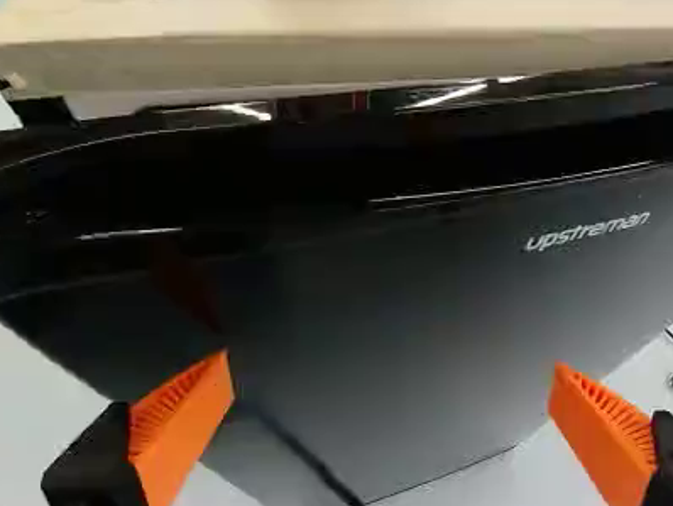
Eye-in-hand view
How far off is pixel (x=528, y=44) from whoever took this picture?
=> I'd say 0.172 meters.
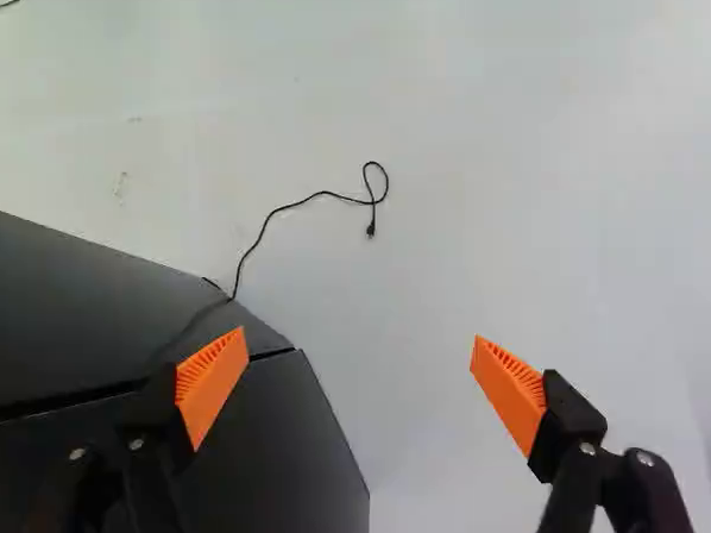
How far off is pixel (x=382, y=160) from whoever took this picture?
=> I'd say 1.064 meters.
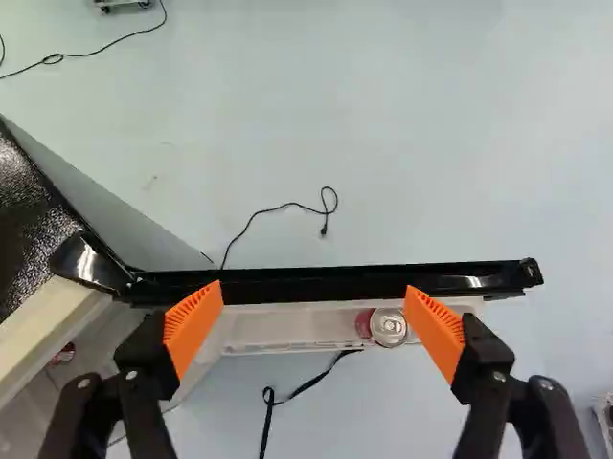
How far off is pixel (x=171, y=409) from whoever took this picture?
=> I'd say 0.850 meters.
